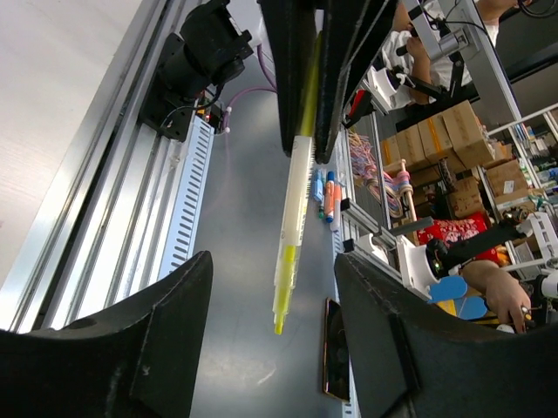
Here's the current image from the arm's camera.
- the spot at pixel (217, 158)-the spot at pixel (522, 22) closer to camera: The spot at pixel (217, 158)
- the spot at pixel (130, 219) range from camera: 39 centimetres
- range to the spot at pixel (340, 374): 57 centimetres
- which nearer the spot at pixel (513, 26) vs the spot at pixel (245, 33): The spot at pixel (245, 33)
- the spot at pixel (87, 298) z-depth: 33 centimetres
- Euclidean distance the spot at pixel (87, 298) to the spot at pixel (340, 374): 43 centimetres
